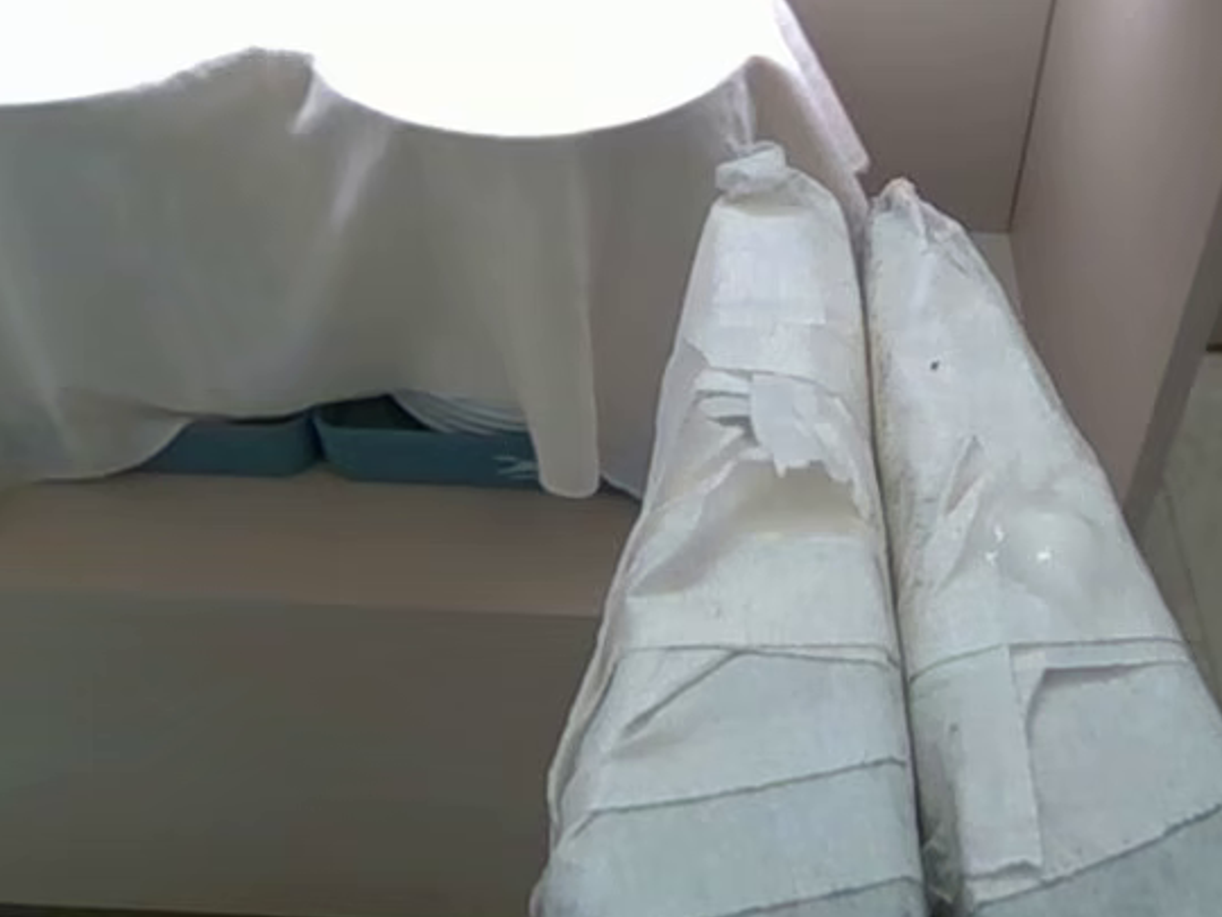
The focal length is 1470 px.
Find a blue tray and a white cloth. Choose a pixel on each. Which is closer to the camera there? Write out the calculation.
Blue tray: pixel (252, 449), depth: about 86.3 cm
White cloth: pixel (231, 177), depth: about 75.5 cm
Comparison: 75.5 < 86.3
Closer to the camera: white cloth
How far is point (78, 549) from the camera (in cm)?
83.6
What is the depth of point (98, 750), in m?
0.925
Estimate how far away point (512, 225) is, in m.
0.726
